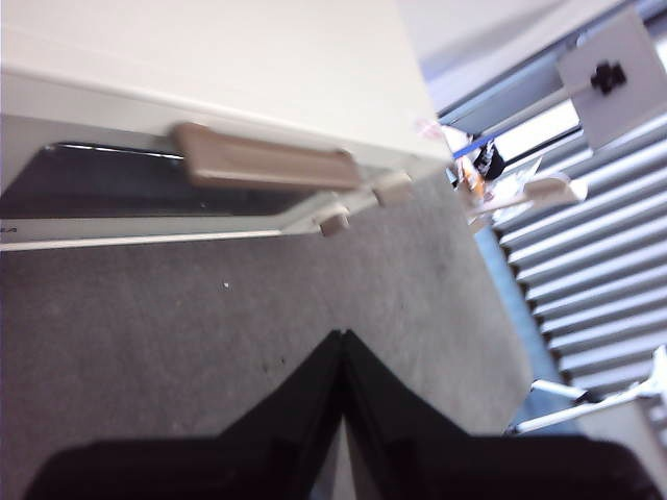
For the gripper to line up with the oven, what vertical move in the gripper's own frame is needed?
up: 0.075 m
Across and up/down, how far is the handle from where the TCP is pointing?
left: 0.042 m, up: 0.028 m
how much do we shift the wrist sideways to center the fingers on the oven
left: 0.055 m
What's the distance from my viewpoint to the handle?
approx. 0.241 m
